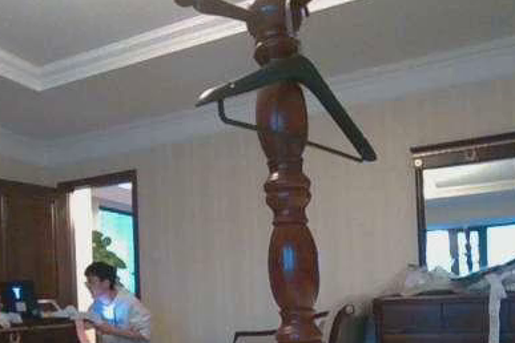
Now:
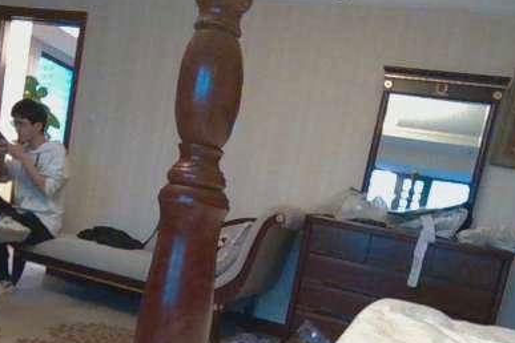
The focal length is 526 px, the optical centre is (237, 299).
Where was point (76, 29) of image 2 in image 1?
[129, 184]
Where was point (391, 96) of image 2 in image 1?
[424, 172]
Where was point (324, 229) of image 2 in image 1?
[393, 308]
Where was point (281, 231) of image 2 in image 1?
[353, 322]
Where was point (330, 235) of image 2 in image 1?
[401, 313]
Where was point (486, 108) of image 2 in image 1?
out of view
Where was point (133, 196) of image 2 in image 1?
[206, 316]
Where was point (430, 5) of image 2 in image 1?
[437, 87]
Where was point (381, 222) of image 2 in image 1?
[447, 290]
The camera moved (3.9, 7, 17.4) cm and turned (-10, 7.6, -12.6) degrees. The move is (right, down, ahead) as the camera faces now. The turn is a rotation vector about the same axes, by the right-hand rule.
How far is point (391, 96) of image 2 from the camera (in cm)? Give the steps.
In image 1: (424, 172)
Lens distortion: small
Without the rotation = (424, 172) rotated by (10, -7.6, 12.6) degrees = (389, 116)
Disparity in y = 116 − 96 = 20 px
Pixels from centre = 116 − 299 = -183 px
Depth = (focal length × move down − pixels from centre × move ahead) ÷ disparity = (526 × 7 − (-183) × 17.4) ÷ 20 = (3682 − (-3184.2)) ÷ 20 = 6866.2 ÷ 20 = 343.3 cm
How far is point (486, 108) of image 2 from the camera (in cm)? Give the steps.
In image 1: out of view, so can't triangulate
Estimated depth ≈ 319.4 cm
